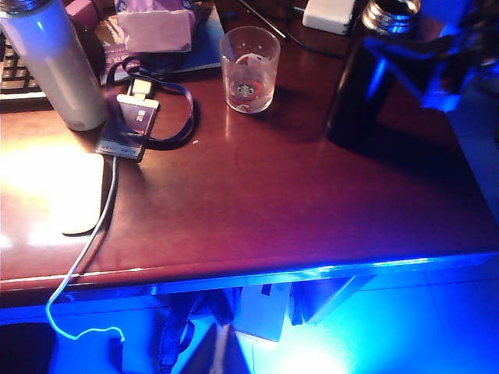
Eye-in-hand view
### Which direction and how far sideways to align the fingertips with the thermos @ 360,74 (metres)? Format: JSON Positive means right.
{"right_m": 0.123}

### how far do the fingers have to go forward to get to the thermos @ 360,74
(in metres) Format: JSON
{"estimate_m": 0.347}

